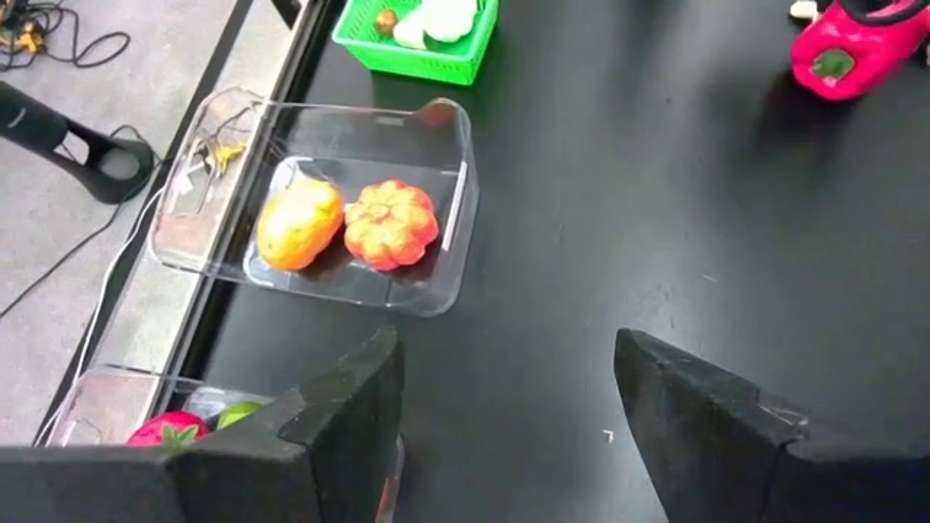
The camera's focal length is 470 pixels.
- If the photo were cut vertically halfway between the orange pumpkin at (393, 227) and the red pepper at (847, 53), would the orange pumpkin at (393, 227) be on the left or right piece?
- left
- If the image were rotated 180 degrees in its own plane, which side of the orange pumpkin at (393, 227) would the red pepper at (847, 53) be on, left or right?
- left
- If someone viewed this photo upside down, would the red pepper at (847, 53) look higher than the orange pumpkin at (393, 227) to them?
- no
